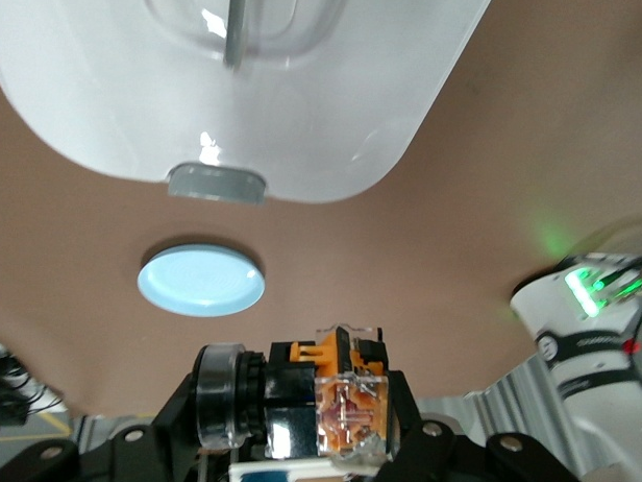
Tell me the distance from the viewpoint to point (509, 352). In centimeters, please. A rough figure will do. 102 cm
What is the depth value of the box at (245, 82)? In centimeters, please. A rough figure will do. 22 cm
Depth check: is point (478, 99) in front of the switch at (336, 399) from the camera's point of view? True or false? False
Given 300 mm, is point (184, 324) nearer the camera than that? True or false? False
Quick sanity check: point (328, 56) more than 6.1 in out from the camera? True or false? True
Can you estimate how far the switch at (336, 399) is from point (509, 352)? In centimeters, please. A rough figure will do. 104 cm
